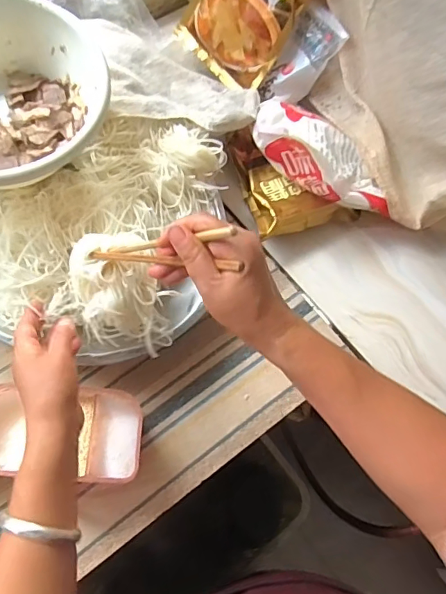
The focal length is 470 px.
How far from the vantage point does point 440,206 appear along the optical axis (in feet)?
2.086

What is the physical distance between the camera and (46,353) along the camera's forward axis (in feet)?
1.318

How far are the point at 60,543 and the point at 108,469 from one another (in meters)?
0.151

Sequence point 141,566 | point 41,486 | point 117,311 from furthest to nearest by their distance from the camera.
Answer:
point 141,566
point 117,311
point 41,486

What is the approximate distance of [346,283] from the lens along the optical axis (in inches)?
26.25

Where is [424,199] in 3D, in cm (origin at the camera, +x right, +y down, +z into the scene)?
(26.4, -13.0, 66.3)

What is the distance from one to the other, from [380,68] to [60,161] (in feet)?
1.398

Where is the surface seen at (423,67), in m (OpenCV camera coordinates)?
(0.226, -0.263, 0.567)

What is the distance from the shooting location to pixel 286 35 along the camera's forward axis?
27.71 inches

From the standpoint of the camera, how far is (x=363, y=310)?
25.84 inches

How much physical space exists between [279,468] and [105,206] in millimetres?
649

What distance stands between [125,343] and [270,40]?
50.1 cm

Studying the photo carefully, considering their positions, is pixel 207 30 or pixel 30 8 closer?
pixel 30 8

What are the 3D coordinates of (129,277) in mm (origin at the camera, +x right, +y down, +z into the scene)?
(-101, -21, 495)

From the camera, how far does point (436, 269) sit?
695 mm

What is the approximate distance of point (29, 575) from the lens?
1.094ft

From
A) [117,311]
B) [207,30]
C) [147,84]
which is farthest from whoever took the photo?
[207,30]

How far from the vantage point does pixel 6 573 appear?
1.077 ft

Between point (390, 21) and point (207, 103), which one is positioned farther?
point (207, 103)

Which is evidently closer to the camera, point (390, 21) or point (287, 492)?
point (390, 21)

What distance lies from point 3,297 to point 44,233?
89 mm

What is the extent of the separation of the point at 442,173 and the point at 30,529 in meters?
0.602

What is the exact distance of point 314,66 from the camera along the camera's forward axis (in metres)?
0.720
